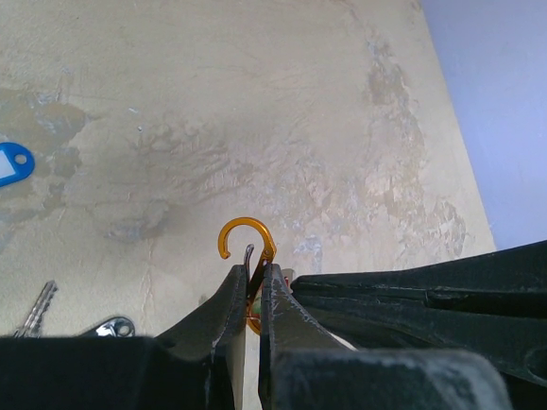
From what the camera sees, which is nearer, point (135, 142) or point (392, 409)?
point (392, 409)

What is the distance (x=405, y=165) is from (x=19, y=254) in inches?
15.31

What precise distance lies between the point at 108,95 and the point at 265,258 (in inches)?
6.85

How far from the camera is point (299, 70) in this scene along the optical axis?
35.4 centimetres

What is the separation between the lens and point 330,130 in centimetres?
36.9

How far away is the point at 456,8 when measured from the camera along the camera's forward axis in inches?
19.96

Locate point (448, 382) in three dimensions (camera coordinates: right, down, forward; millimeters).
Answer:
(15, 15, 30)

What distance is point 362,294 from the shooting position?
0.12 meters

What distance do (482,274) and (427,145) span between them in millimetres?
405

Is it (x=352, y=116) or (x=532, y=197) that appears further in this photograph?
(x=532, y=197)

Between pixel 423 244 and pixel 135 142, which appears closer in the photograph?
pixel 135 142

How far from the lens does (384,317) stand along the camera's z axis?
11.4 cm

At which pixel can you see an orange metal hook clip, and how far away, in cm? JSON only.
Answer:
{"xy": [246, 222], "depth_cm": 14.6}

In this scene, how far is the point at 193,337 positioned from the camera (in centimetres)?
7.5

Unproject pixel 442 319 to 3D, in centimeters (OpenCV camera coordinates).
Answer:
(5.0, 3.4, 10.6)

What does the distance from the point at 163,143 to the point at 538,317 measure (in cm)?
23.6

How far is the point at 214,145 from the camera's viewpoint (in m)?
0.29

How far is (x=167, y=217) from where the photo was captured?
257 millimetres
